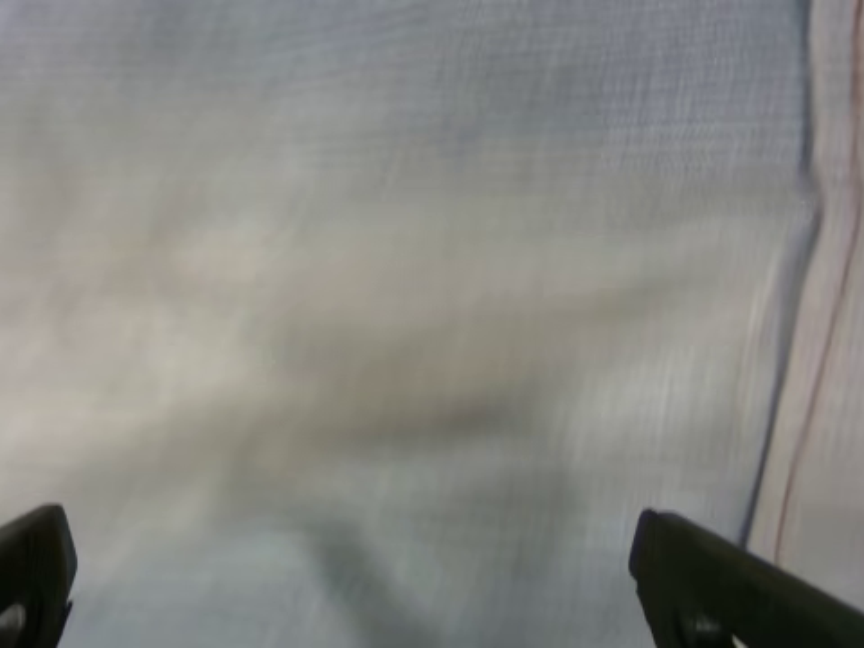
Query: The hem seen at (857, 324), left or right of the fingertips, and how much? Round it.
Result: Right: 9 centimetres.
Query: Along the gripper's pointing direction, how far is the fingertip plane from the hem seen at (857, 324)? Round it.
Result: 3 centimetres.
Query: Looking at the wrist feed, should the fingers be moved up or down to point at the hem seen at (857, 324)?
Result: Up.
